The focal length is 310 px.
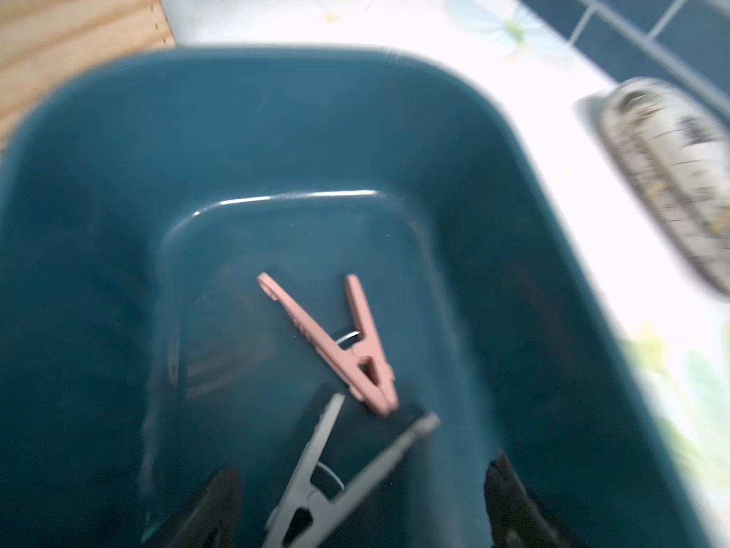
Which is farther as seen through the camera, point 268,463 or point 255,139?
point 255,139

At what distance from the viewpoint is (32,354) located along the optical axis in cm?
7.7

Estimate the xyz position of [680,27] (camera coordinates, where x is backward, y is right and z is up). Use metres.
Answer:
(-0.275, 0.262, 0.191)

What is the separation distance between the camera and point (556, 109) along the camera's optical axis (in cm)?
24.1

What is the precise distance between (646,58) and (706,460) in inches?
12.72

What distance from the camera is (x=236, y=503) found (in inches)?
3.22

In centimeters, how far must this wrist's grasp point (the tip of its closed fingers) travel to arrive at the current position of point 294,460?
3.6

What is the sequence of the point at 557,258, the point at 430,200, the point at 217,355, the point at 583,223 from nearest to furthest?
the point at 557,258, the point at 217,355, the point at 430,200, the point at 583,223

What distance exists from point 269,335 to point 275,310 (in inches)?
0.43

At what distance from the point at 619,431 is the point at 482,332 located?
0.06 meters

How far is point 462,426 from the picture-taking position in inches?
4.93

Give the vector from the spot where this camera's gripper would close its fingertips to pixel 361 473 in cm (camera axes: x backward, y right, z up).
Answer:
(-2.1, 0.0, -1.5)

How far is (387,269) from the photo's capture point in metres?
0.15

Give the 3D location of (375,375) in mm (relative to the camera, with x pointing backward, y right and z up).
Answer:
(-127, 4, -41)

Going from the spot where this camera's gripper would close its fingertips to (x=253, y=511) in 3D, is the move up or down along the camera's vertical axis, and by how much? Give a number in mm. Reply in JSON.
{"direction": "down", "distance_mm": 24}

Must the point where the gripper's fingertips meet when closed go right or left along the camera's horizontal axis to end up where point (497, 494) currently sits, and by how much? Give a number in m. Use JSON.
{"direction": "right", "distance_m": 0.038}

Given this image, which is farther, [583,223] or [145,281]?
[583,223]

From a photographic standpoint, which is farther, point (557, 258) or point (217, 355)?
point (217, 355)

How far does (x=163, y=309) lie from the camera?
0.423 feet

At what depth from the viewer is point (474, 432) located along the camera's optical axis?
0.410 ft

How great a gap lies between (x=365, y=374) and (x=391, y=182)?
0.10 m

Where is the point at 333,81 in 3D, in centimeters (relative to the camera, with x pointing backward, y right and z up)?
(-13.0, -1.3, 7.3)

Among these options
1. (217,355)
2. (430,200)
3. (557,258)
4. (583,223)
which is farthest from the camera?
(583,223)

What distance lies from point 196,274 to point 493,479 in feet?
0.45

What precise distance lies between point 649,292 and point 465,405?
0.446ft

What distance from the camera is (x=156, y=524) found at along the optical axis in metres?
0.10

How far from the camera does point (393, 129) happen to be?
0.15 meters
